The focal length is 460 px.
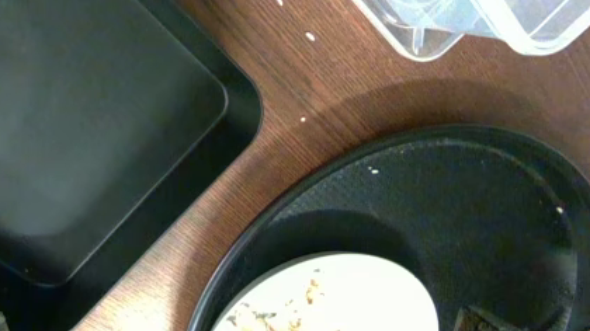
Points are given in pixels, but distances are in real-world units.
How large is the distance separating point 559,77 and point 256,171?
0.763 feet

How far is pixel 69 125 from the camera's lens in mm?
241

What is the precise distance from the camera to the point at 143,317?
0.962 ft

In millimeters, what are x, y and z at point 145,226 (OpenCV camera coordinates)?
(-88, 36, 258)

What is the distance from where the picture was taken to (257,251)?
304 millimetres

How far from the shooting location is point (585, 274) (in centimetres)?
41.2

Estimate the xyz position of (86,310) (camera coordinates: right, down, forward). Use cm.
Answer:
(-11.4, 8.0, 23.6)

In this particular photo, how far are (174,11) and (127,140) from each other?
0.255 ft

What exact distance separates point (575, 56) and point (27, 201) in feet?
1.25

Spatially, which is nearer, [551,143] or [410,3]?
[410,3]

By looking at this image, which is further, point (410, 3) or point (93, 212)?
point (410, 3)

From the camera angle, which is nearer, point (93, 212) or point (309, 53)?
point (93, 212)

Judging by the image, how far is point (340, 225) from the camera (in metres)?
0.32

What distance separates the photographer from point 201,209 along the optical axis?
285 millimetres

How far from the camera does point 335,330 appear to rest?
0.33 metres

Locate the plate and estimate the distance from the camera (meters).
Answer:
[347, 317], 0.337 meters

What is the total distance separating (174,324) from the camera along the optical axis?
30.3cm

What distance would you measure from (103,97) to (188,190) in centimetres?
7.0
